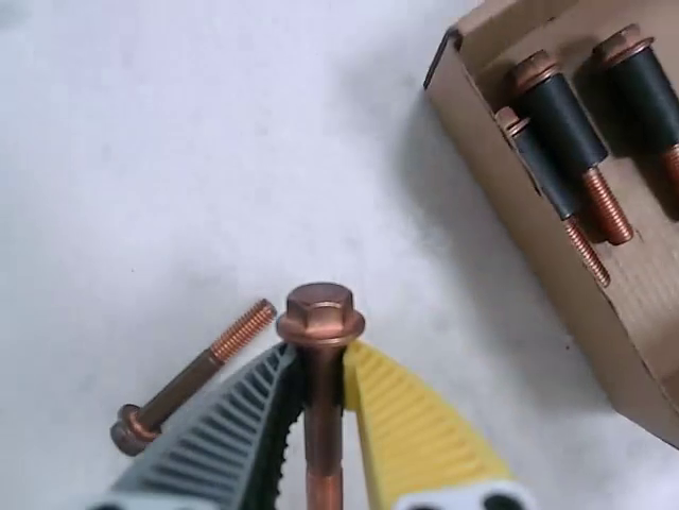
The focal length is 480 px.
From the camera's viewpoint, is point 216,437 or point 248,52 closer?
point 216,437

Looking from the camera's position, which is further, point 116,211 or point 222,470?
point 116,211

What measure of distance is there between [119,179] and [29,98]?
46mm

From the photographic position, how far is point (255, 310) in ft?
0.59

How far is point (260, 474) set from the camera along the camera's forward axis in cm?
8.2

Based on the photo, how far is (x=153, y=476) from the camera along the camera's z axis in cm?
8.0

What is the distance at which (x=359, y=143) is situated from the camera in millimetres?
185

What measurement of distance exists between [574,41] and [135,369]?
0.689 feet

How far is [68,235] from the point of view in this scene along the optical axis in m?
0.19

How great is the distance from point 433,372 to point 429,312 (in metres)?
0.02

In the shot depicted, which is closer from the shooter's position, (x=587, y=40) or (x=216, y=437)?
(x=216, y=437)

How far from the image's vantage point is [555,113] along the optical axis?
166mm

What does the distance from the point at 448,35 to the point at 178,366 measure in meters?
0.15

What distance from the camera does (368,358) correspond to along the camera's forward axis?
115mm

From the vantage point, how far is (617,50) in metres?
0.17

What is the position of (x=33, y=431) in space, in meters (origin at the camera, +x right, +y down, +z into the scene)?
(-0.123, 0.070, 0.191)

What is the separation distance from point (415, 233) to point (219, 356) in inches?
3.47

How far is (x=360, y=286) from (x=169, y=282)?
0.246 feet

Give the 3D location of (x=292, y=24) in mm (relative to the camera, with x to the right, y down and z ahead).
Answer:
(-19, -87, 182)

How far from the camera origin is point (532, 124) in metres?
0.17

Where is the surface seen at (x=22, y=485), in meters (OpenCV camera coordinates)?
(-0.129, 0.092, 0.192)
